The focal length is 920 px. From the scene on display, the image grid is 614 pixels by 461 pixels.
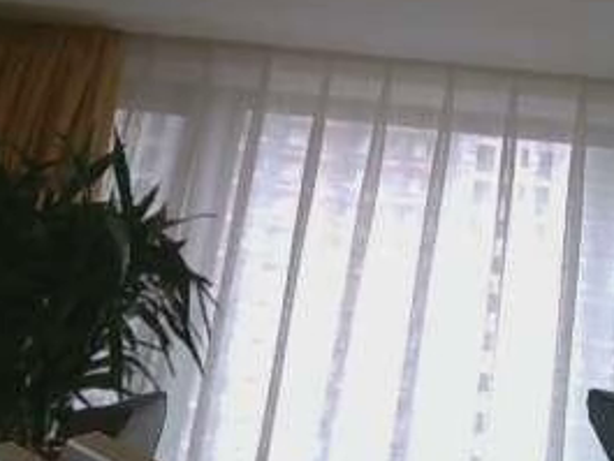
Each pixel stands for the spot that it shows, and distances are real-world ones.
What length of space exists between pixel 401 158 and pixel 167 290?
0.908 meters

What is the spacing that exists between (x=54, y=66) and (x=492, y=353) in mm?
1542

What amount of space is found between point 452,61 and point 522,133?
0.308m

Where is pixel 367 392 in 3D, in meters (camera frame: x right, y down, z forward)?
(0.166, 0.442, 2.515)

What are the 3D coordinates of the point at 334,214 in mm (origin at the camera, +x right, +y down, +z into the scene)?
(83, -50, 2672)

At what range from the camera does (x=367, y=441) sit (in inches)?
97.66

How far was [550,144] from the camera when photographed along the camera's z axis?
2.645 m

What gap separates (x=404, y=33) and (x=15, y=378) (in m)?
1.307

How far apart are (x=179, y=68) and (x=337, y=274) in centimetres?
83.9

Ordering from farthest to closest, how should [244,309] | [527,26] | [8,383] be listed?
1. [244,309]
2. [527,26]
3. [8,383]

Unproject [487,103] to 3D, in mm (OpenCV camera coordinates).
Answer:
(540, -382, 2703)

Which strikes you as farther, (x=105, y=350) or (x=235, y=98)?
(x=235, y=98)

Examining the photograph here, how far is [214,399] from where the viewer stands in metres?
2.572

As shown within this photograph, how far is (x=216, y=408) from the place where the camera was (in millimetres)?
2565

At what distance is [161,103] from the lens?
2.866 metres

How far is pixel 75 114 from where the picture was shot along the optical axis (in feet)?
8.906

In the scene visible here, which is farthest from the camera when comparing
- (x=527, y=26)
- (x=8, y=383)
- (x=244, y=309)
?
(x=244, y=309)

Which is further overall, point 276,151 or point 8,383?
point 276,151

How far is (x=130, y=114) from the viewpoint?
9.401 ft

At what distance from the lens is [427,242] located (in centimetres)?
260.7

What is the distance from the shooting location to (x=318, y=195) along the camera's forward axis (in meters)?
2.695

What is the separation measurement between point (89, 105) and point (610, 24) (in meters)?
1.494

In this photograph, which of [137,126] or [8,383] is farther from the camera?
[137,126]
